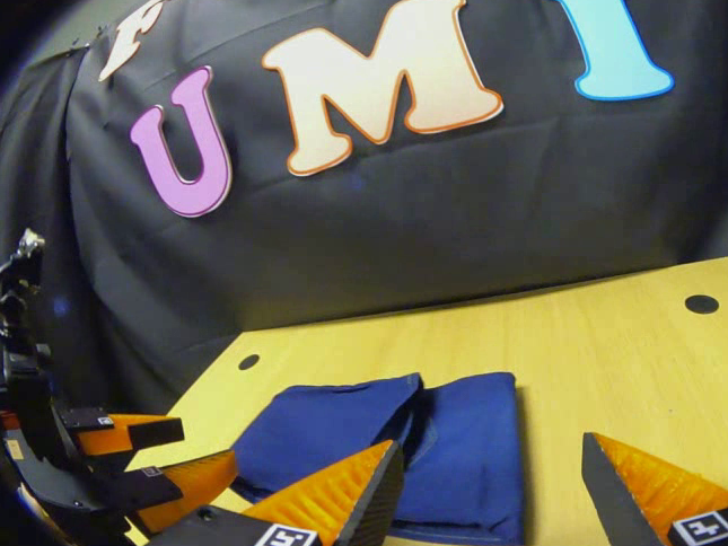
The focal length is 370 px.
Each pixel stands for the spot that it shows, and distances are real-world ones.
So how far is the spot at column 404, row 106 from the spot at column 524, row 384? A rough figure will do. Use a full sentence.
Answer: The straight-line distance between the spot at column 404, row 106 and the spot at column 524, row 384 is 49 cm.
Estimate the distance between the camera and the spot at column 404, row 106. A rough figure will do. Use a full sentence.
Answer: The spot at column 404, row 106 sits 51 cm from the camera.
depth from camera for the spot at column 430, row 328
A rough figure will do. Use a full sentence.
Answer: The range from the camera to the spot at column 430, row 328 is 64 cm.
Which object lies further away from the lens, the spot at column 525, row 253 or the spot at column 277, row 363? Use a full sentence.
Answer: Of the spot at column 525, row 253 and the spot at column 277, row 363, the one sitting further away is the spot at column 277, row 363.
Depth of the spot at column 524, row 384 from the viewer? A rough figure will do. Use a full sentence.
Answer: Seen from the camera, the spot at column 524, row 384 lies at a depth of 42 cm.
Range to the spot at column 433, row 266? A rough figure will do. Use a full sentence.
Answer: The spot at column 433, row 266 sits 64 cm from the camera.
